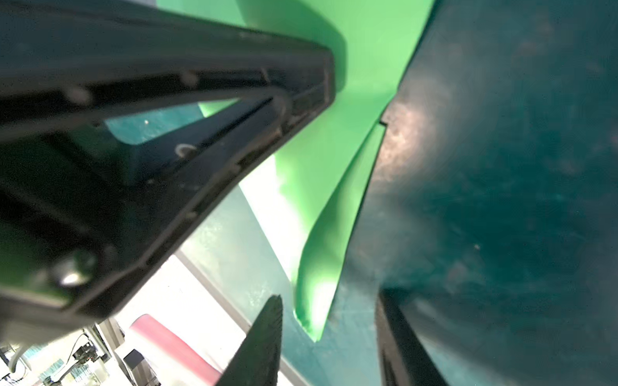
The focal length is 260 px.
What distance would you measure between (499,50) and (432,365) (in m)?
0.069

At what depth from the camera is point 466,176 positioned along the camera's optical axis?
0.061 m

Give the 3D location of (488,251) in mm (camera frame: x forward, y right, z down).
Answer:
(66, 46, 14)

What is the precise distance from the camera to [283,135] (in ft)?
0.208

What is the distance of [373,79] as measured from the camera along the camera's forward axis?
0.204 feet

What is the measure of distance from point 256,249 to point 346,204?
0.068 m

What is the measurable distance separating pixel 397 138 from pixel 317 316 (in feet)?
0.294

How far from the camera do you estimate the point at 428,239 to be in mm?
75

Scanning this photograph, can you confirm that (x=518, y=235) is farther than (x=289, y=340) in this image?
No

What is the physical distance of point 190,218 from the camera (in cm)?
6.5

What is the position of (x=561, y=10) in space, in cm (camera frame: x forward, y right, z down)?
(3.9, 4.3, -2.9)

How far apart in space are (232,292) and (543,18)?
187mm

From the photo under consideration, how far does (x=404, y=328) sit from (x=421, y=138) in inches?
2.02

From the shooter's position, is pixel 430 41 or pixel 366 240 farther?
pixel 366 240

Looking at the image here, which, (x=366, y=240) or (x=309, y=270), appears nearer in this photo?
(x=366, y=240)

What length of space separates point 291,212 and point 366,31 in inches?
2.61

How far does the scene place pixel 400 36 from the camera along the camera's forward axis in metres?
0.054

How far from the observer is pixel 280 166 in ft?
0.314

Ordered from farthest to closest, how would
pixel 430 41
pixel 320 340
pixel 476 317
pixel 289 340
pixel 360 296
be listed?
pixel 289 340 > pixel 320 340 > pixel 360 296 > pixel 476 317 > pixel 430 41

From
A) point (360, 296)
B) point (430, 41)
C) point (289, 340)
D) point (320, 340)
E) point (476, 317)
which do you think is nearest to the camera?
point (430, 41)

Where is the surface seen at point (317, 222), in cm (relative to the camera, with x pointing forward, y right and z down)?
(9.8, 0.3, 1.0)

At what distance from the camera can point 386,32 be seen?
0.183 ft

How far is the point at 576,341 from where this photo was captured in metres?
0.064
